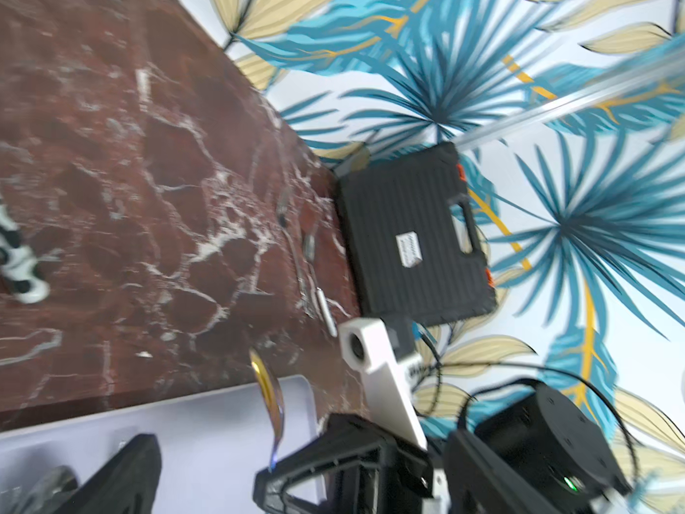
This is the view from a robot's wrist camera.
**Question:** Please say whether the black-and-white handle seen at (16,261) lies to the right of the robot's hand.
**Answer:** no

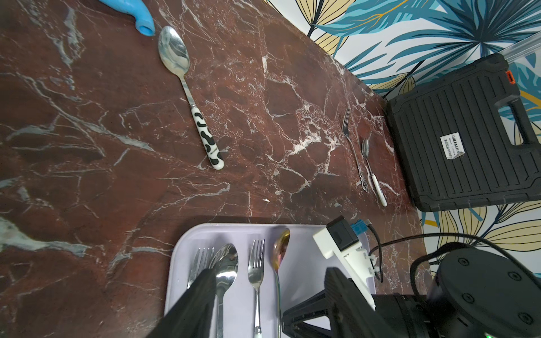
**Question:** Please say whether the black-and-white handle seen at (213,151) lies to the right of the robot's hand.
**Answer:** no

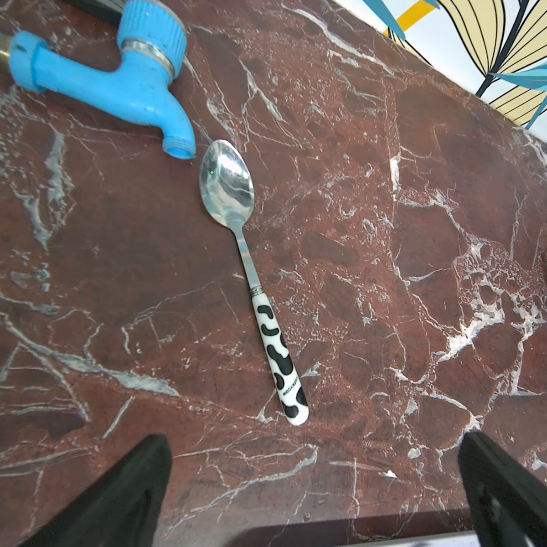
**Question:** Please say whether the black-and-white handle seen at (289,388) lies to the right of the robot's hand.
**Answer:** no

